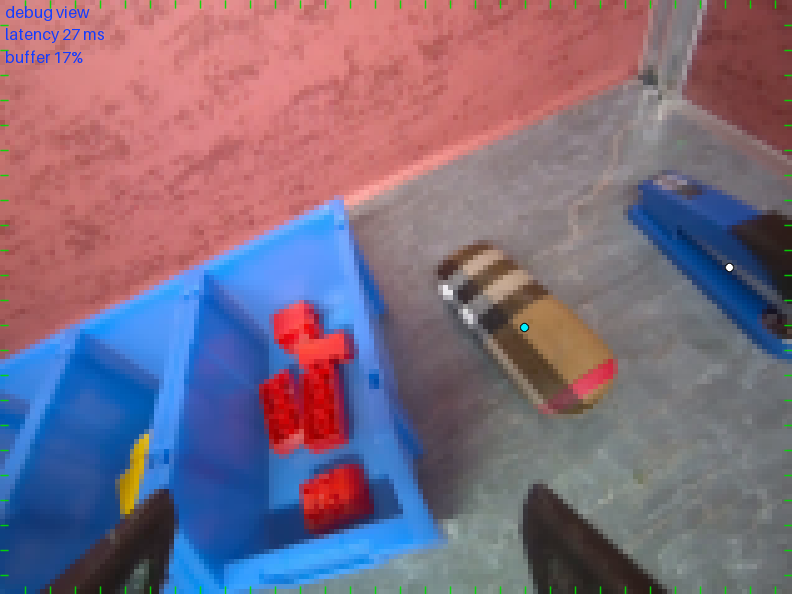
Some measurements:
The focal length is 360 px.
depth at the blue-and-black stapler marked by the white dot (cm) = 24.2
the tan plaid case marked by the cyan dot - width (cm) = 6.1
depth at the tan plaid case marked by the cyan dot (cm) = 26.0
